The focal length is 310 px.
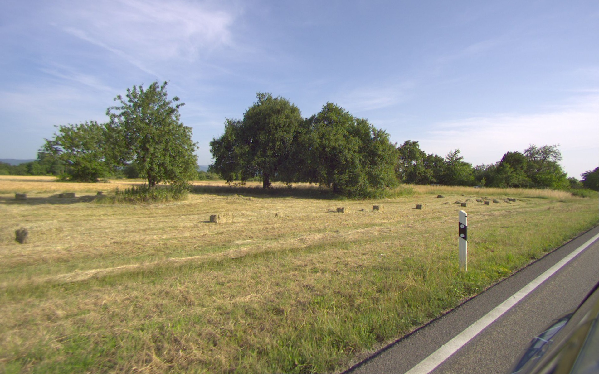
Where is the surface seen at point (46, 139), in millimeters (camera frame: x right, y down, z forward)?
(-41110, -7028, 51171)

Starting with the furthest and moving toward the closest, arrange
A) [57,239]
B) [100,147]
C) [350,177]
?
[350,177] > [100,147] > [57,239]

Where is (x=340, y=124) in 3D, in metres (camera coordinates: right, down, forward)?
(4.92, -6.14, 33.67)

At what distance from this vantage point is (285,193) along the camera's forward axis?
1353 inches

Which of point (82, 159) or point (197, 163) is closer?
point (197, 163)

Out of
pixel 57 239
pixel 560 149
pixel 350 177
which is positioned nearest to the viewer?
pixel 57 239

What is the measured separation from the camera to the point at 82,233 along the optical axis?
9.36 meters

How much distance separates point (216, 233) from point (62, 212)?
29.6ft

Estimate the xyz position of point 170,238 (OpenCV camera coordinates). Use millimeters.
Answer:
(-3738, 1594, 9259)

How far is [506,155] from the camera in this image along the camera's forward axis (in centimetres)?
6511

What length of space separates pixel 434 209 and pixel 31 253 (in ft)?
70.5

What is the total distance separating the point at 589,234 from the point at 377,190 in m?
21.8

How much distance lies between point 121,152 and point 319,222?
1211 cm

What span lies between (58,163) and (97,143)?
45.8 meters

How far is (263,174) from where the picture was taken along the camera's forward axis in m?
33.8

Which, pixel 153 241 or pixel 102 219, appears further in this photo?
pixel 102 219

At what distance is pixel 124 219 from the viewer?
1248 cm

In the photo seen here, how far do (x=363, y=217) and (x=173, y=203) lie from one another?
441 inches

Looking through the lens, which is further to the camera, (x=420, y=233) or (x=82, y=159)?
(x=82, y=159)

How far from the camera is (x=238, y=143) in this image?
35180mm

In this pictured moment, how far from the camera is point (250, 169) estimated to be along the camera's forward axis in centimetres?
3521

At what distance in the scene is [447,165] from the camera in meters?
72.9

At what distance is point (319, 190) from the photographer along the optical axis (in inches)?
1306
